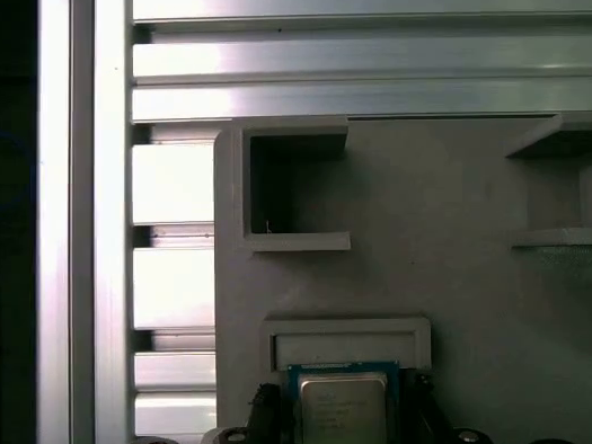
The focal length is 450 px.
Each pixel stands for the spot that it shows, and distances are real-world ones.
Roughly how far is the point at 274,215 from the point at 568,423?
13.2cm

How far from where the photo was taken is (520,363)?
158mm

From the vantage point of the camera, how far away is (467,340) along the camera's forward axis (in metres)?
0.16

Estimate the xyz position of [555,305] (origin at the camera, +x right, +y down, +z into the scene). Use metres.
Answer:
(0.095, 0.031, 0.158)

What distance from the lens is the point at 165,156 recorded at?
17.7cm

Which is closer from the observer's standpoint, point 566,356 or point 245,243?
point 245,243

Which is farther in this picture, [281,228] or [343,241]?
[281,228]

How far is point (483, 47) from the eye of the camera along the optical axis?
0.17 m

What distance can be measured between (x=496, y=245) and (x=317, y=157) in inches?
2.88

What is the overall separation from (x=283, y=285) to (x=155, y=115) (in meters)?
0.08

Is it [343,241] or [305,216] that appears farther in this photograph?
[305,216]

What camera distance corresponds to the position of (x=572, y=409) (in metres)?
0.16

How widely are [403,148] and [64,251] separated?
0.14 m

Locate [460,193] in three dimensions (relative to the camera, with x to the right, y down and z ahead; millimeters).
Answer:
(61, -11, 162)

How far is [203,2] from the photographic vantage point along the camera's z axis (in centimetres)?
17.8

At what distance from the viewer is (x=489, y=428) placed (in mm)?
158

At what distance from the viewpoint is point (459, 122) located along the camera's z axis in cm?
16.4

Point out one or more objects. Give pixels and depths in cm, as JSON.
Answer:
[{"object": "cpu", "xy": [344, 424], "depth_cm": 14.7}]
